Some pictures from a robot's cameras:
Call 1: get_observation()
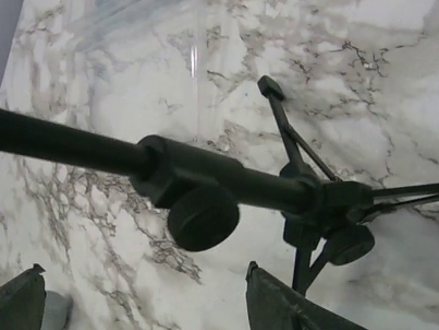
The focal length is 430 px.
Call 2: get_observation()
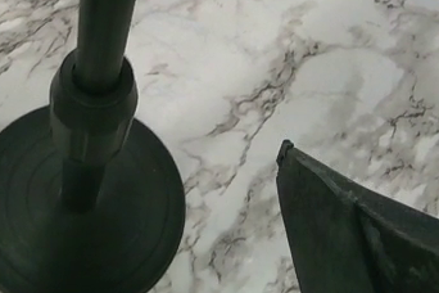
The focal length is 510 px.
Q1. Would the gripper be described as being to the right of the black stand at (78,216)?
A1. yep

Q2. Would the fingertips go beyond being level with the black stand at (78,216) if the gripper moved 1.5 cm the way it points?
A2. nope

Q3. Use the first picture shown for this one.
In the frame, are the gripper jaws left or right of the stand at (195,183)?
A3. left

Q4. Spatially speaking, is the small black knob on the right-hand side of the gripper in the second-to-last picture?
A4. yep

